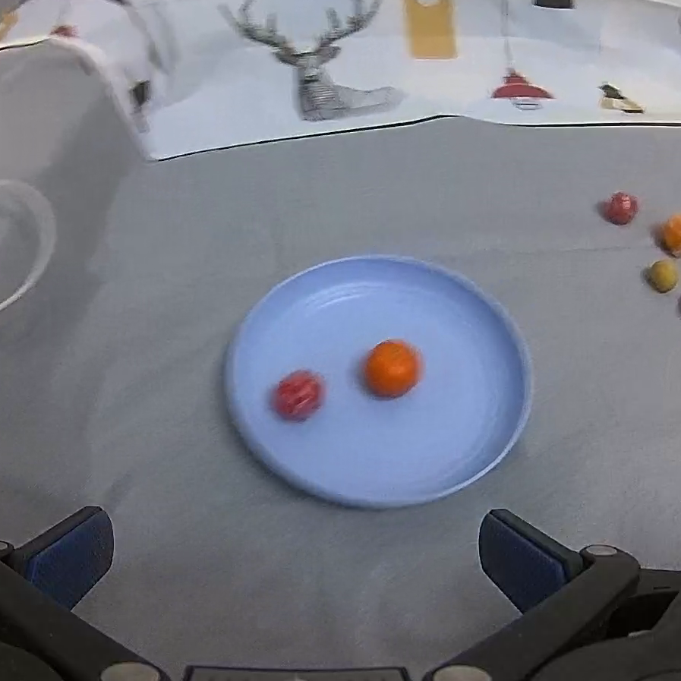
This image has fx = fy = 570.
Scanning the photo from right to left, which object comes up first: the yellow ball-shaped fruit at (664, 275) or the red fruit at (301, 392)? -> the yellow ball-shaped fruit
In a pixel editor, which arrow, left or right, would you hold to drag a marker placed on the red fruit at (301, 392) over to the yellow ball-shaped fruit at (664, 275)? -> right
